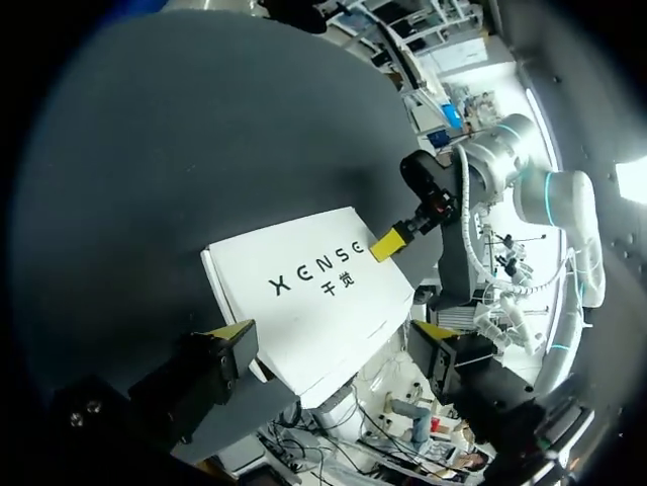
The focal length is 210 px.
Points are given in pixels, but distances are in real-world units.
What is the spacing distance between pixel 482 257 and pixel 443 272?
0.802m

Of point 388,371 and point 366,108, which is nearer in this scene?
point 366,108

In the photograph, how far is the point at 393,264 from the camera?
259 millimetres

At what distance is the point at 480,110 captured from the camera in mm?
2839

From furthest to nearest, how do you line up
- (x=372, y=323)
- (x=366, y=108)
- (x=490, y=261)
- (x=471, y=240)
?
(x=490, y=261) > (x=471, y=240) > (x=366, y=108) > (x=372, y=323)

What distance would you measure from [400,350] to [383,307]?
6.568 ft

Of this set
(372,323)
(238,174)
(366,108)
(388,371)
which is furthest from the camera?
(388,371)

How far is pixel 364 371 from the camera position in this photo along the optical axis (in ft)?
4.856

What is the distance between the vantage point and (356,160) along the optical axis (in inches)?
14.44

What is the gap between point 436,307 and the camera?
4.041 ft

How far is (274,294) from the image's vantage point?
16.3 centimetres

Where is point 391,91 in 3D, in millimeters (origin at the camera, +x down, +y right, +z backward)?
(-532, 197, -550)

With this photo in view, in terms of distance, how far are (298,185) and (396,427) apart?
2758mm

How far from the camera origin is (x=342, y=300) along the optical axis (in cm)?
19.2

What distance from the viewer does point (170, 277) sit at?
0.520 ft

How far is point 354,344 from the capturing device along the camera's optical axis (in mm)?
172

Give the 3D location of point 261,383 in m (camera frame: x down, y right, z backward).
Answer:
(0.158, -0.085, -0.209)

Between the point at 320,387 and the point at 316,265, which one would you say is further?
the point at 316,265

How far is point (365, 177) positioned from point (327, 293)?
26.8 cm

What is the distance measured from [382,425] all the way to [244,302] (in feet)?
7.648

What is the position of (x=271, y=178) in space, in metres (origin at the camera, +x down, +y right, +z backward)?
(-0.089, -0.076, -0.246)

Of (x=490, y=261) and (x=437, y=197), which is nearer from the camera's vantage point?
(x=437, y=197)

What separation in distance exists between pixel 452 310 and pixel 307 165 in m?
2.014
